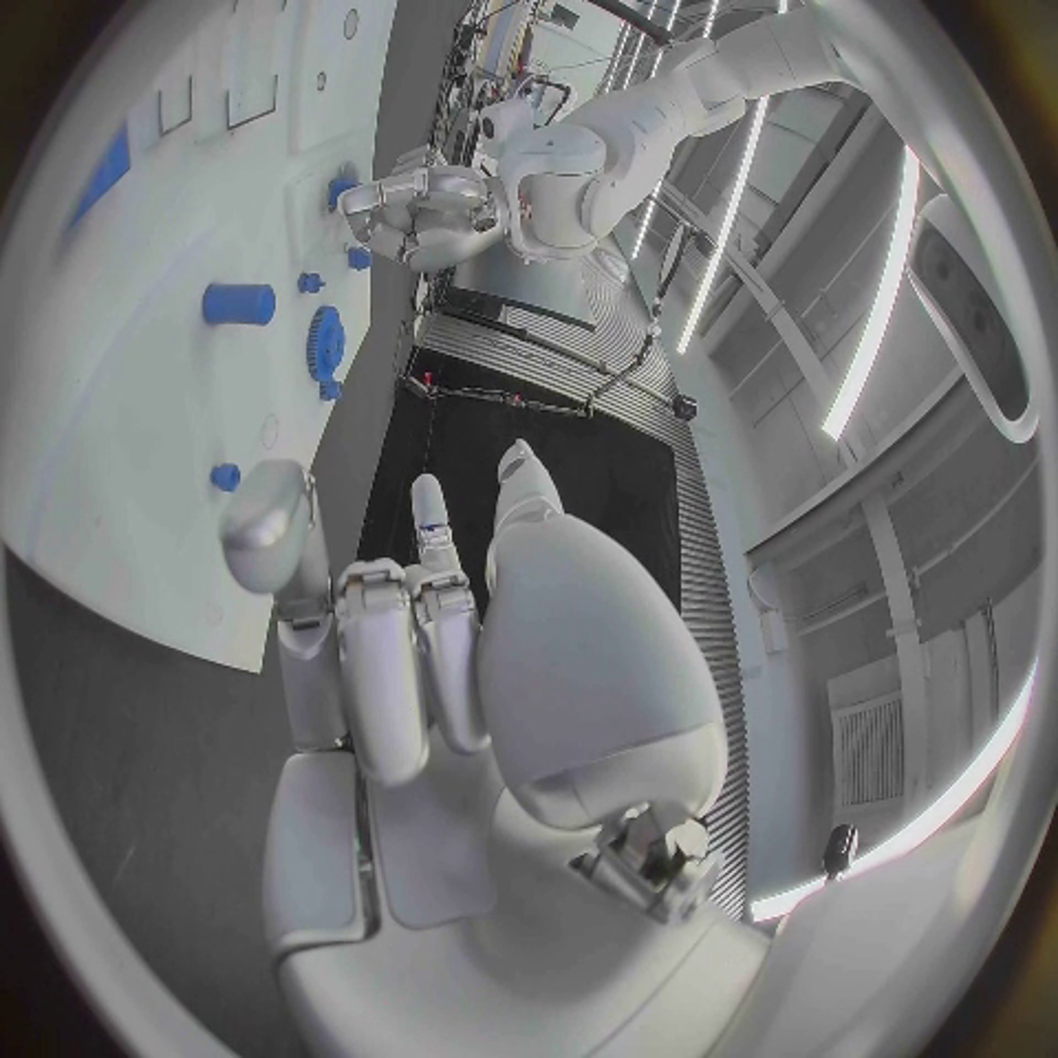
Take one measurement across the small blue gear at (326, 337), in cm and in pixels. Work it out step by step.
Physical span ≈ 5.7 cm
Endpoints: (326, 307), (326, 380)
Span in the image = 380 - 307 = 73 px
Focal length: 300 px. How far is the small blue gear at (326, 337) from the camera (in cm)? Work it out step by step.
Depth = focal length · physical span / span in the image = 300 · 5.7 / 73 = 23.4 cm
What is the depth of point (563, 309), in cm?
64.1
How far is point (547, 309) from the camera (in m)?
0.62
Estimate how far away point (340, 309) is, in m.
0.26
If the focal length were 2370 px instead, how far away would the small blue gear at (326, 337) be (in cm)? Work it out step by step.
Depth = focal length · physical span / span in the image = 2370 · 5.7 / 73 = 185.1 cm
